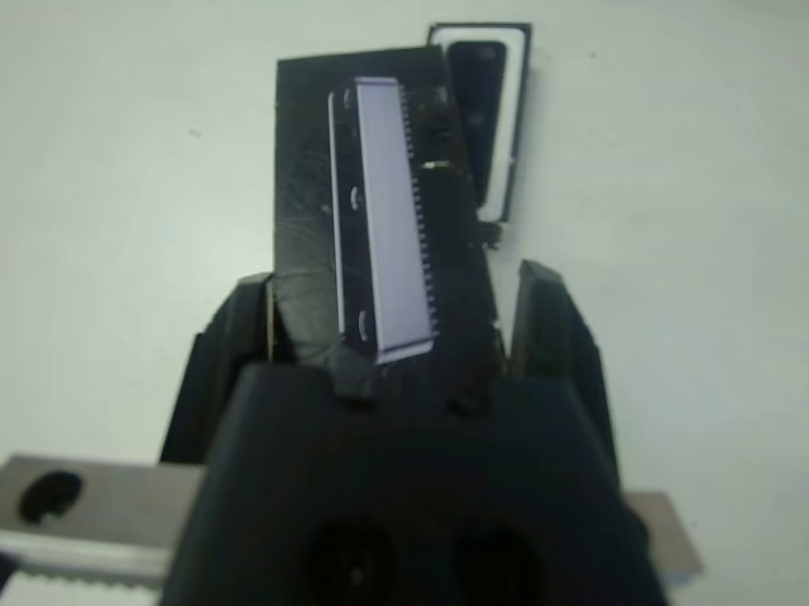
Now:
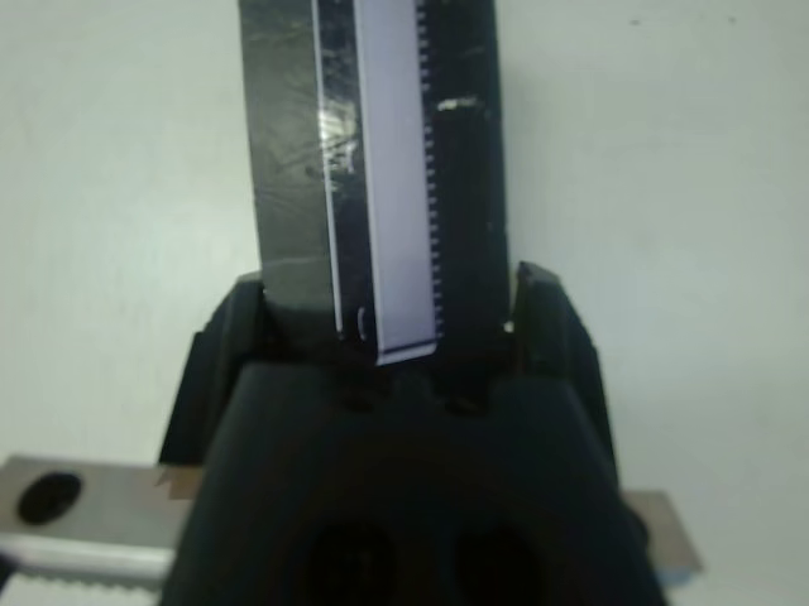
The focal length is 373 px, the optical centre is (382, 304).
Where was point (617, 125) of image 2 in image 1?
[621, 144]
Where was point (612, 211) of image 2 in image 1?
[610, 197]
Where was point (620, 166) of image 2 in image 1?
[620, 169]
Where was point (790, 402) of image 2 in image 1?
[747, 346]
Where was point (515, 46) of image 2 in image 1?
[555, 93]
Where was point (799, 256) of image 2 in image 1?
[762, 243]
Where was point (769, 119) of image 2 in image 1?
[744, 148]
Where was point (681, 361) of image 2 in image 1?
[653, 301]
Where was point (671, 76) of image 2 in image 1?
[667, 117]
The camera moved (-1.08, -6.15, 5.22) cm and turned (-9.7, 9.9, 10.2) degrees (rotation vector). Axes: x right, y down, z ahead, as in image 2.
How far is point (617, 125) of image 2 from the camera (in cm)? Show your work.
Same point in image 1: (621, 144)
Lens distortion: small
With the camera's turn undone = (621, 144) rotated by (9.7, -9.9, -10.2) degrees = (520, 45)
Shift in x = 520 - 617 = -97 px
Pixels from centre = 520 - 382 = 138 px
Depth = (focal length * move right - pixels from centre * move ahead) / shift = (373 * (-1.08) - 138 * 5.22) / (-97) = (-402.84 - 720.36) / (-97) = -1123.2 / (-97) = 11.6 cm
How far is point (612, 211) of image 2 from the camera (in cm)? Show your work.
Same point in image 1: (610, 197)
Lens distortion: small
With the camera's turn undone = (610, 197) rotated by (9.7, -9.9, -10.2) degrees = (515, 103)
Shift in y = 103 - 211 = -108 px
Pixels from centre = 103 - 304 = -201 px
Depth = (focal length * move down - pixels from centre * move ahead) / shift = (373 * (-6.15) - (-201) * 5.22) / (-108) = (-2293.95 - (-1049.22)) / (-108) = -1244.73 / (-108) = 11.5 cm
